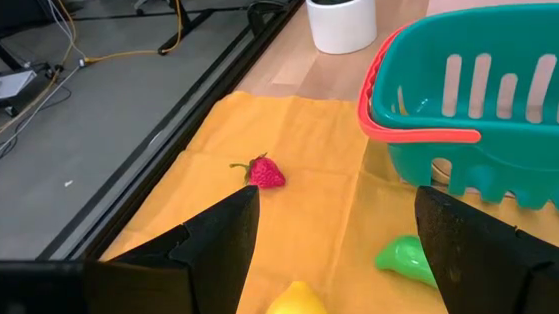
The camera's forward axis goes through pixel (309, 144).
Operator: What is the vector from the point where the gripper's fingertips close together to the green pea pod? Camera axes: x right, y down, z forward. Unit: millimetres.
Robot: (53, 59, 112)
